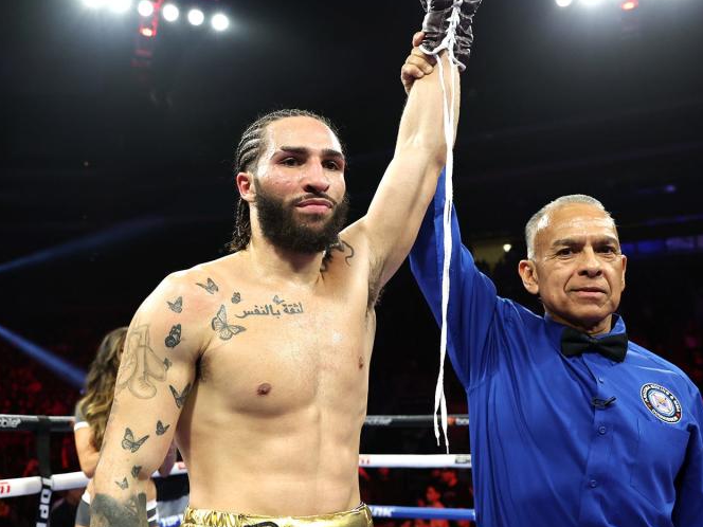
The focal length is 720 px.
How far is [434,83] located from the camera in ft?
5.69

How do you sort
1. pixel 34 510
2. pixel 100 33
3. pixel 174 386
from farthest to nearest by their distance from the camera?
pixel 100 33, pixel 34 510, pixel 174 386

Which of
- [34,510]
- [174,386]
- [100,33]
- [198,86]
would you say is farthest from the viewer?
[198,86]

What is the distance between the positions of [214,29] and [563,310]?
7940 mm

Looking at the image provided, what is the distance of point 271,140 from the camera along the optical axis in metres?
1.46

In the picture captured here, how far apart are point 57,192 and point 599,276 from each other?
11980mm

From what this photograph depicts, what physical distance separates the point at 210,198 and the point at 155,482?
9.78 metres

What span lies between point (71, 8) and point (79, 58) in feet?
3.87

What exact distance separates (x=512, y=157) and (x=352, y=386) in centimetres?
965

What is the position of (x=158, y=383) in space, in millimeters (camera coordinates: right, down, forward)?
(-341, 212, 1242)

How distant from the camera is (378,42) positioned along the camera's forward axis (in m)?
9.10

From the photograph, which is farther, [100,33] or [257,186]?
[100,33]

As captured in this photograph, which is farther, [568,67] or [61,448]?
[568,67]

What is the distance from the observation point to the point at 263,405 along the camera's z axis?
126 cm

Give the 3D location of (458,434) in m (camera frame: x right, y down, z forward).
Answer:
(1.13, 1.81, 7.68)

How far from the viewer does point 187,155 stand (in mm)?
12054

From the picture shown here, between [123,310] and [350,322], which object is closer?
[350,322]

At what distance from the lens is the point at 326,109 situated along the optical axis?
10494mm

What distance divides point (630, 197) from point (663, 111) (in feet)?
3.85

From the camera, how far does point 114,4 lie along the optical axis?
7980 millimetres

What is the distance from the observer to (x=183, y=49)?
8.83 metres

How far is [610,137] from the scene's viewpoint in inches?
395

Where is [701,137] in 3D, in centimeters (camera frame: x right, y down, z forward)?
(453, -164, 970)
